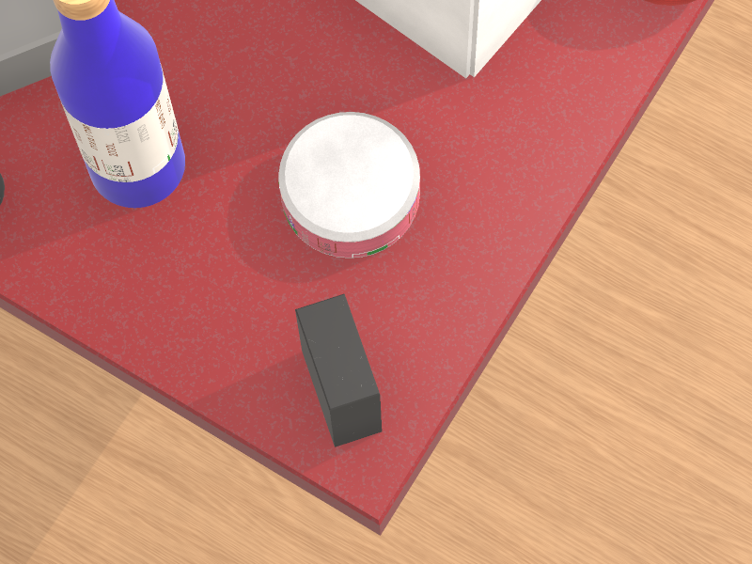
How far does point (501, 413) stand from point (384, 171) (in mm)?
730

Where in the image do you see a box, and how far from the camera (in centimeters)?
(339, 369), 107.2 centimeters

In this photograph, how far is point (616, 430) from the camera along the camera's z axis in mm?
1845

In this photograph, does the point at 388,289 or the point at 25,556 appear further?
the point at 25,556

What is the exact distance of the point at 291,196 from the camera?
115.3 centimetres

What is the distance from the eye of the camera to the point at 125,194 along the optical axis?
1.170m

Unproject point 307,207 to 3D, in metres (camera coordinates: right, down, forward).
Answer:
(-0.041, -0.044, 1.150)

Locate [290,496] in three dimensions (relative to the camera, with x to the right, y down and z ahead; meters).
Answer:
(-0.080, 0.203, 1.828)

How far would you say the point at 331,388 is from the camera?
1.068 meters

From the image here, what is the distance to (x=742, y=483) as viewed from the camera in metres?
1.824

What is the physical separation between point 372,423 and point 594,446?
2.489 ft

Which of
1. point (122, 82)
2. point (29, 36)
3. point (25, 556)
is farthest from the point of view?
point (25, 556)

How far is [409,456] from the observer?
1132mm

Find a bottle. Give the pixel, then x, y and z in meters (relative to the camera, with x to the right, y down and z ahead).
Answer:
[117,102], at (-0.142, -0.098, 1.058)

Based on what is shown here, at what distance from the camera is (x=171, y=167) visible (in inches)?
45.97

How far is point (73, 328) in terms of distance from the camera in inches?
45.80

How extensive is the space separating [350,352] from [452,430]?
0.784 metres

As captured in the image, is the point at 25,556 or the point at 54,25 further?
the point at 25,556

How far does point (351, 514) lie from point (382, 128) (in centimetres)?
23.2
